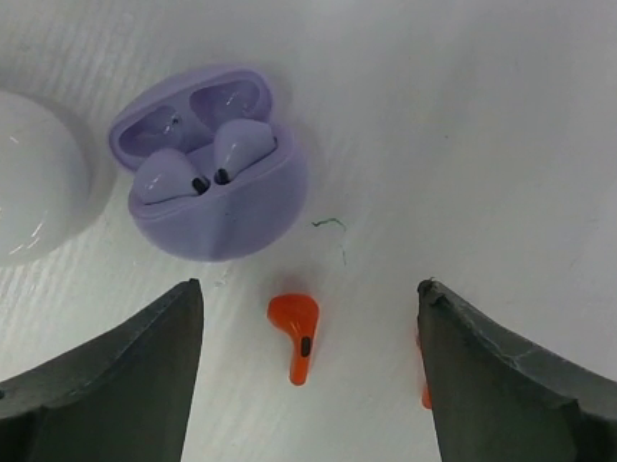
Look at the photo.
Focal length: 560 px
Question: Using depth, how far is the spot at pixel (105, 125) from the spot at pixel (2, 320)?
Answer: I'd say 0.071 metres.

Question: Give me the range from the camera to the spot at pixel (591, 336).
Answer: The spot at pixel (591, 336) sits about 0.196 metres away.

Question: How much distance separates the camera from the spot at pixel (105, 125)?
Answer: 0.166 metres, roughly.

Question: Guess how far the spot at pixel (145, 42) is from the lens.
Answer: Maybe 0.162 metres.

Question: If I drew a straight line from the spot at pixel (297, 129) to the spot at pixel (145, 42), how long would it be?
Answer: I get 0.051 metres.

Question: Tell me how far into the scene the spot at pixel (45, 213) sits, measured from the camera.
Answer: Close to 0.153 metres.

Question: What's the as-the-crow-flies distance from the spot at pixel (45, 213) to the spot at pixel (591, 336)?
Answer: My estimate is 0.182 metres.

